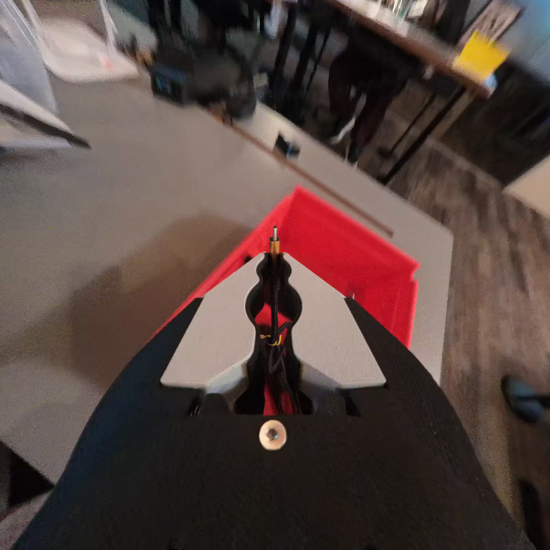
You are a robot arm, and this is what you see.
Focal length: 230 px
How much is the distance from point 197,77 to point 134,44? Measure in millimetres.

Roughly 203 mm.

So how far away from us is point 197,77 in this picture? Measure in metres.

Estimated at 0.539 m.

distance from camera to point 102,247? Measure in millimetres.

It's 306 mm away.

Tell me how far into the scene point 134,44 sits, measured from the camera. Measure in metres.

0.571 m or so.

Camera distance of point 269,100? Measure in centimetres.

That's 189.7 cm.

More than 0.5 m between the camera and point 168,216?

No.

